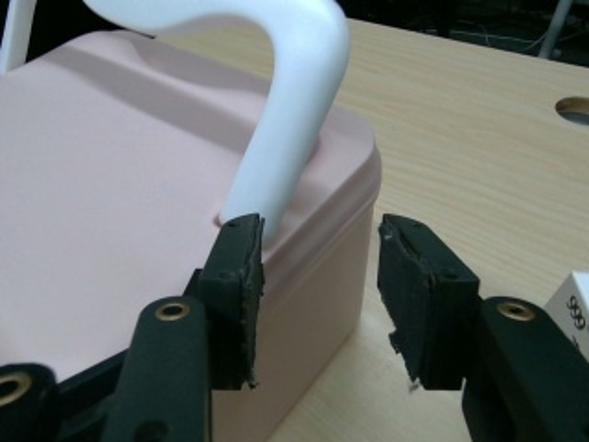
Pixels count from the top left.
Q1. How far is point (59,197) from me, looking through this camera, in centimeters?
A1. ~15.1 cm.

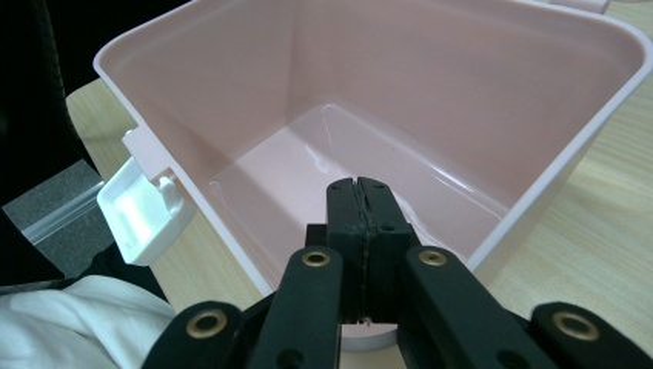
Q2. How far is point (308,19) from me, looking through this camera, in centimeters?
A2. ~25.2 cm.

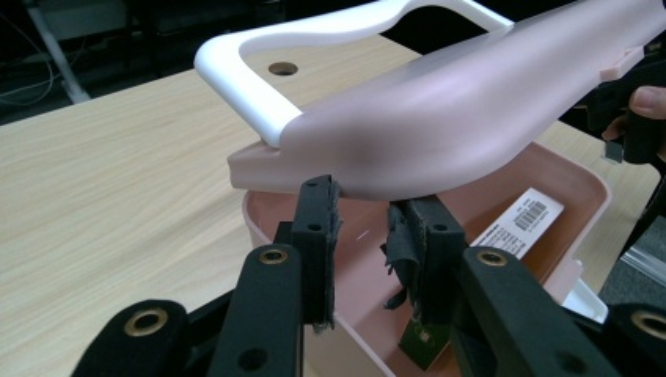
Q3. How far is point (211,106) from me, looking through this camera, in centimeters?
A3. ~48.7 cm.

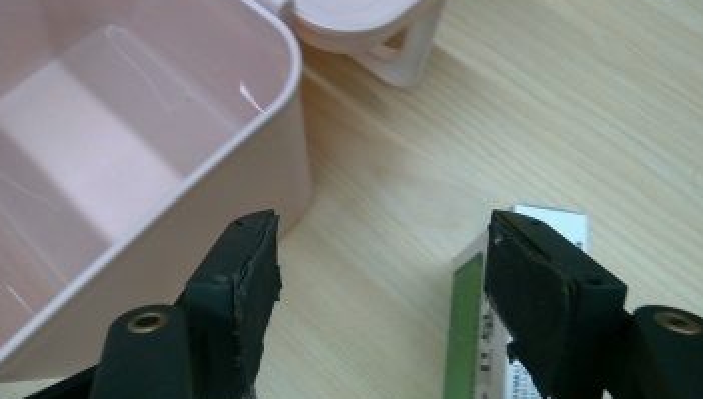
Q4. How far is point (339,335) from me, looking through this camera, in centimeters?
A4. ~24.0 cm.

